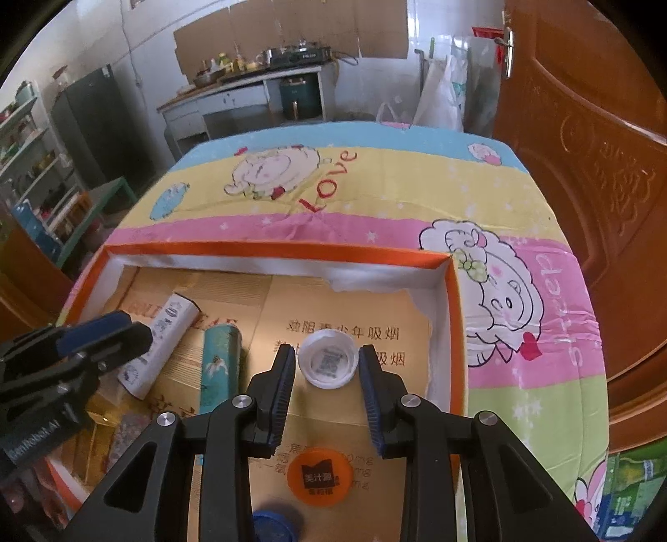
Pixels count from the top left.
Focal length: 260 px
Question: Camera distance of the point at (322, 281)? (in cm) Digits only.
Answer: 16.3

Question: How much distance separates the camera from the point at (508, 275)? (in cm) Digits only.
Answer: 15.6

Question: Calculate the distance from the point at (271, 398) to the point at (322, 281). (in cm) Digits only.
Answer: 9.4

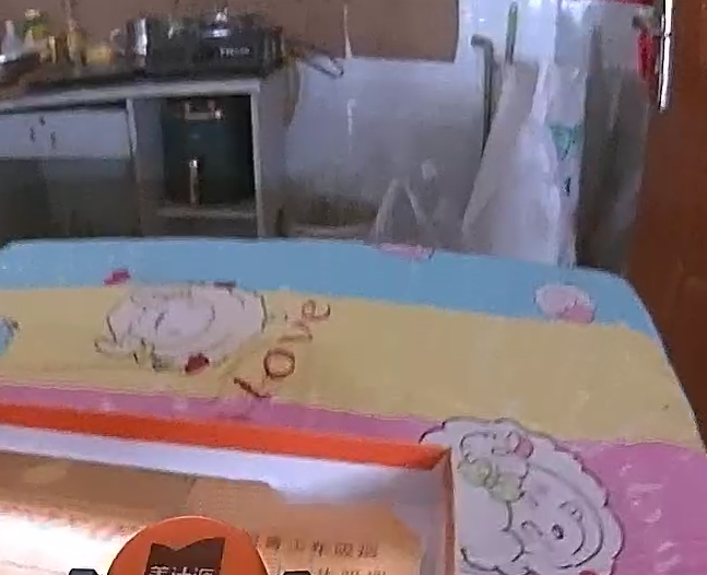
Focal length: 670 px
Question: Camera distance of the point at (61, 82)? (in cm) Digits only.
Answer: 162.3

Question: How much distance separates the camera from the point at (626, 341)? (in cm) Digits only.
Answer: 43.4

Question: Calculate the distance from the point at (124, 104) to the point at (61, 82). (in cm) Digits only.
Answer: 19.9

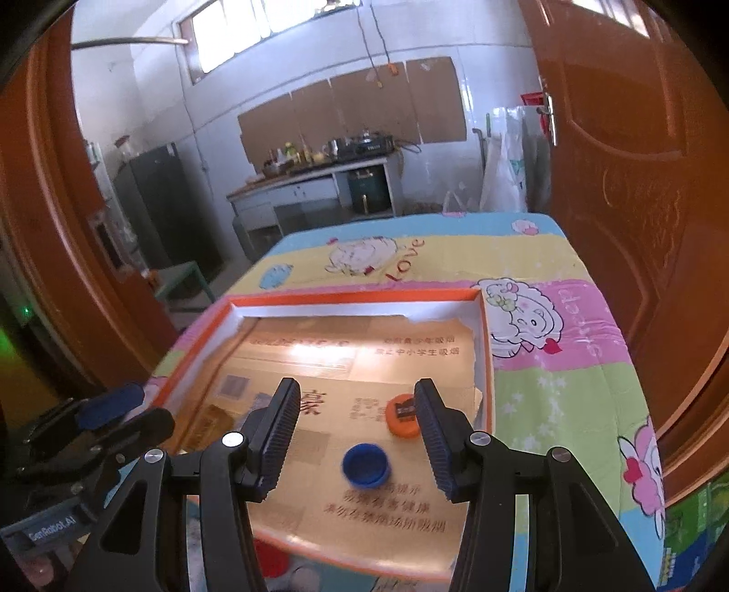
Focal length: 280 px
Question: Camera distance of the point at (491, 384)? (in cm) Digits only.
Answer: 16.1

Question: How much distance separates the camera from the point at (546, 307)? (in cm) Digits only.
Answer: 24.2

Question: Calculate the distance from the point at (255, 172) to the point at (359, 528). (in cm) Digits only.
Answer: 262.4

